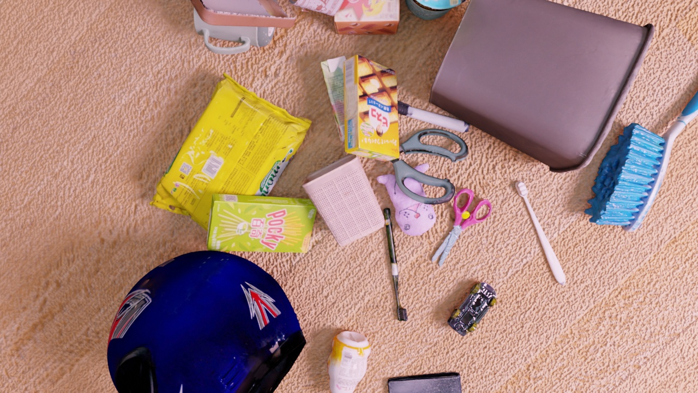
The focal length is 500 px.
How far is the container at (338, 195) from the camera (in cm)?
75.7
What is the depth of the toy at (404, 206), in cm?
77.9
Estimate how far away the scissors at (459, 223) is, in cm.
79.5
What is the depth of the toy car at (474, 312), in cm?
79.2
